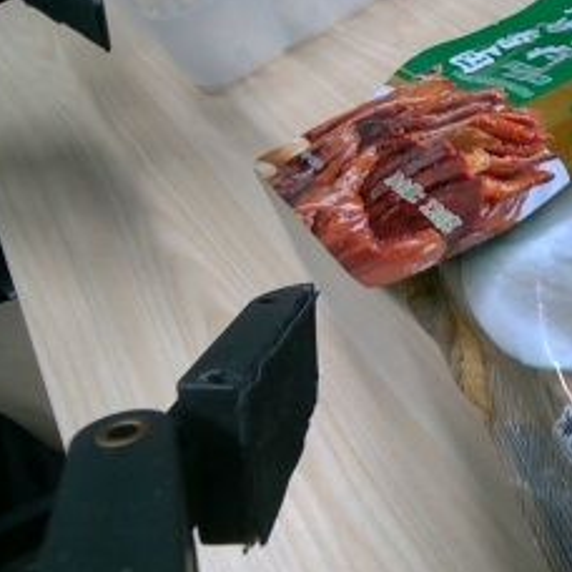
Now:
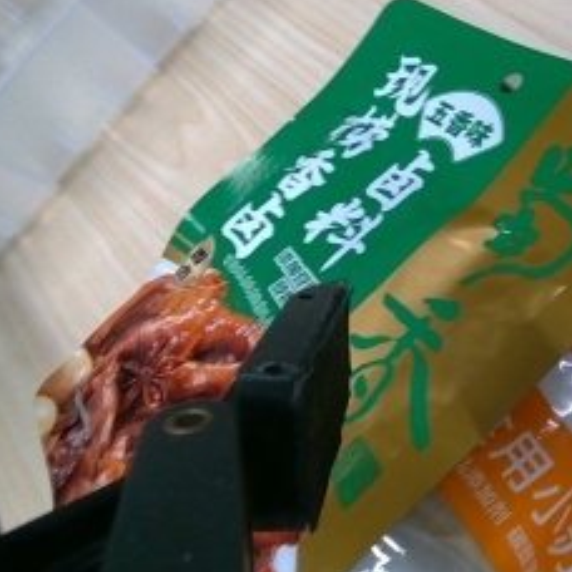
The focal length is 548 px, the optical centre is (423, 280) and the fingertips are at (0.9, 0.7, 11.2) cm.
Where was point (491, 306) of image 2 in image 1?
out of view
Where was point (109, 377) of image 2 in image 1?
[346, 132]
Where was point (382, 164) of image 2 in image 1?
out of view
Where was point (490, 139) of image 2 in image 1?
out of view
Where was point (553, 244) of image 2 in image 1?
out of view
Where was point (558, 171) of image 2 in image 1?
out of view
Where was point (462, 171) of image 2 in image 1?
out of view
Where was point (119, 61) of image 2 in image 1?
out of view
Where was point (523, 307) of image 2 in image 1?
out of view
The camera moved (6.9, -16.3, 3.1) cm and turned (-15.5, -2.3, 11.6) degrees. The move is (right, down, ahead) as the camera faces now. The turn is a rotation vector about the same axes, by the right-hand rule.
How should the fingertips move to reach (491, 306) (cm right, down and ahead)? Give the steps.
In image 1: out of view, so can't triangulate
Estimated depth ≈ 14.2 cm
Right of the camera = (x − centre x) × depth ÷ focal length = (491 − 423) × 14.2 ÷ 548 = 1.8 cm
Down from the camera = (y − centre y) × depth ÷ focal length = (306 − 280) × 14.2 ÷ 548 = 0.7 cm
From the fingertips = (right, down, depth) − fingertips = (1.8, 0.7, 14.2) − (0.9, 0.7, 11.2) = (0.9, 0.0, 3.0) cm
Would the fingertips close on that exact spot? no
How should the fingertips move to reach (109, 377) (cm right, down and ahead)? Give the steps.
In image 1: (346, 132)
Lens distortion: small
Without the rotation = (346, 132) rotated by (15.5, 2.3, -11.6) degrees = (313, -22)
Shift in y = -22 − 377 = -399 px
Pixels from centre = -22 − 280 = -302 px
Depth = (focal length × move down − pixels from centre × move ahead) ÷ shift = (548 × (-16.3) − (-302) × 3.1) ÷ (-399) = (-8932.4 − (-936.2)) ÷ (-399) = -7996.2 ÷ (-399) = 20.0 cm
Right of the camera ≈ -11.6 cm
Down from the camera ≈ 3.6 cm
From the fingertips = (right, down, depth) − fingertips = (-11.6, 3.6, 20.0) − (0.9, 0.7, 11.2) = (-12.5, 2.9, 8.8) cm
Would the fingertips close on that exact spot? no
